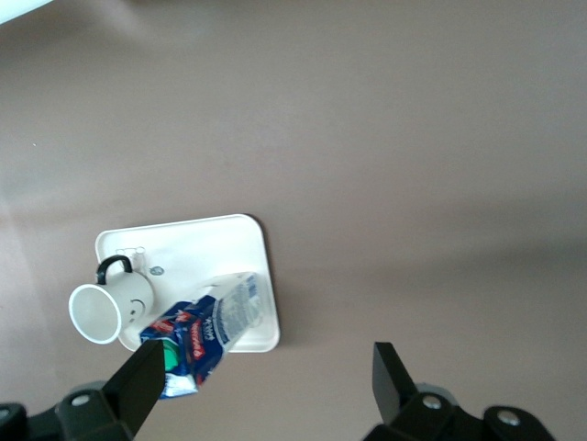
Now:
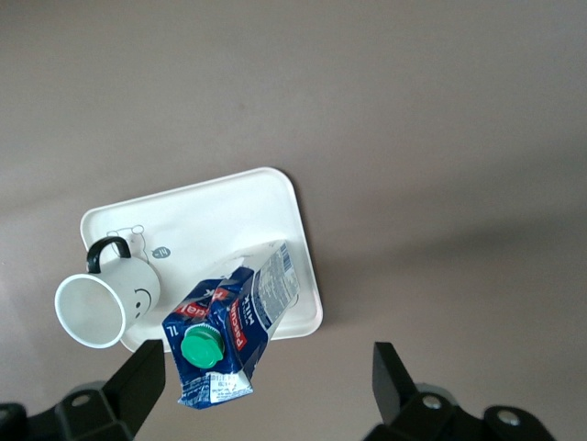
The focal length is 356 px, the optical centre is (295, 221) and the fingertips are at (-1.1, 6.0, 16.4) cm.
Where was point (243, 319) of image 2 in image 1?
[203, 335]
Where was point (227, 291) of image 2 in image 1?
[189, 314]
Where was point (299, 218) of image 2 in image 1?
[265, 256]
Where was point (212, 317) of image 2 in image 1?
[173, 334]
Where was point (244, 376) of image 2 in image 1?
[192, 379]
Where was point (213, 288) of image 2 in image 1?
[182, 310]
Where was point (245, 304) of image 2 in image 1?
[206, 324]
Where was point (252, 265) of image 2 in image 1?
[216, 294]
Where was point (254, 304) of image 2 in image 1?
[215, 324]
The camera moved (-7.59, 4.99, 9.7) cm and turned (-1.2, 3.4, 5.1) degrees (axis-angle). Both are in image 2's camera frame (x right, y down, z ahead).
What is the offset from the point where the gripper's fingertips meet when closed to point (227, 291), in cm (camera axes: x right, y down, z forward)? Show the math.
Match in image 1: (189, 314)
Lens distortion: small
With the camera's turn undone = (189, 314) rotated by (1.2, -3.4, -5.1) degrees = (175, 318)
Parallax in x = 175 − 227 = -52 px
Pixels from centre = 175 − 295 = -120 px
Depth = (focal length × move right − pixels from centre × move ahead) / parallax = (356 × (-7.59) − (-120) × 9.7) / (-52) = (-2702.04 − (-1164)) / (-52) = -1538.04 / (-52) = 29.6 cm
Right of the camera = (x − centre x) × depth / focal length = (227 − 295) × 29.6 / 356 = -5.7 cm
Down from the camera = (y − centre y) × depth / focal length = (291 − 221) × 29.6 / 356 = 5.8 cm
Offset = (right, down, depth) − fingertips = (-5.7, 5.8, 29.6) − (-1.1, 6.0, 16.4) = (-4.6, -0.2, 13.2) cm
Would the fingertips close on that exact spot? no
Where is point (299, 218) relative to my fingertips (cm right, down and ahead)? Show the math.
Match in image 1: (265, 256)
Lens distortion: small
With the camera's turn undone = (265, 256) rotated by (1.2, -3.4, -5.1) degrees = (247, 252)
Parallax in x = 247 − 299 = -52 px
Pixels from centre = 247 − 295 = -48 px
Depth = (focal length × move right − pixels from centre × move ahead) / parallax = (356 × (-7.59) − (-48) × 9.7) / (-52) = (-2702.04 − (-465.6)) / (-52) = -2236.44 / (-52) = 43.0 cm
Right of the camera ≈ 0.4 cm
Down from the camera ≈ -0.5 cm
Offset = (right, down, depth) − fingertips = (0.4, -0.5, 43.0) − (-1.1, 6.0, 16.4) = (1.5, -6.5, 26.6) cm
Would the fingertips close on that exact spot? no
